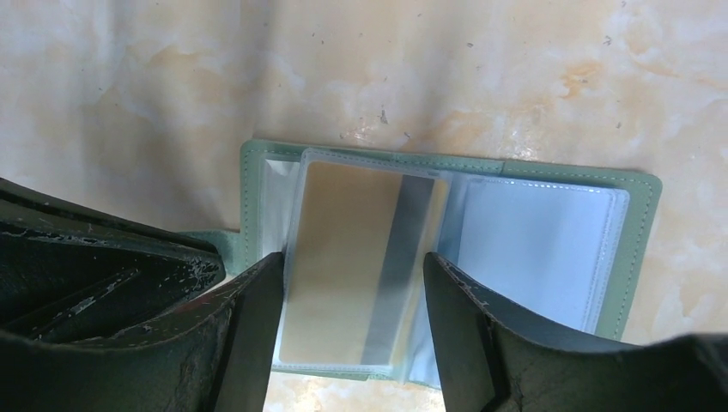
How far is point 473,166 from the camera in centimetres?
14.4

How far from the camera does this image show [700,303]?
0.151 m

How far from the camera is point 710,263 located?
5.75 inches

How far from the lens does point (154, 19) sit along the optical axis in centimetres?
14.3

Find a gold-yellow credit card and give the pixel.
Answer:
(343, 249)

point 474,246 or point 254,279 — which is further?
point 474,246

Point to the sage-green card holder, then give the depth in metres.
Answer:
(561,171), 0.142 metres

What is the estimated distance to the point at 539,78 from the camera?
0.136 m

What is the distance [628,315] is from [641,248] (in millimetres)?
30

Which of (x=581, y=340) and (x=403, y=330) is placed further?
(x=403, y=330)

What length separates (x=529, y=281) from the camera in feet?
0.494

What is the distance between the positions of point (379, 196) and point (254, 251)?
6.2cm

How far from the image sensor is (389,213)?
5.74 inches

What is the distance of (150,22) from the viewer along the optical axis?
14.3 cm

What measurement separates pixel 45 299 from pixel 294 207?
8.2 cm

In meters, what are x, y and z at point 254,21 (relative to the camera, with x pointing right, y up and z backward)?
(-0.042, 0.071, -0.140)

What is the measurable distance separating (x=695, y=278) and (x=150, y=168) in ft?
0.756

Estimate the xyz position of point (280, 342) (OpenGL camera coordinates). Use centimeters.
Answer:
(-3.6, -5.8, -16.0)

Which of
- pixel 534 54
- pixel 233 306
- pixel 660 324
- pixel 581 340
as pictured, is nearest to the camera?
pixel 581 340
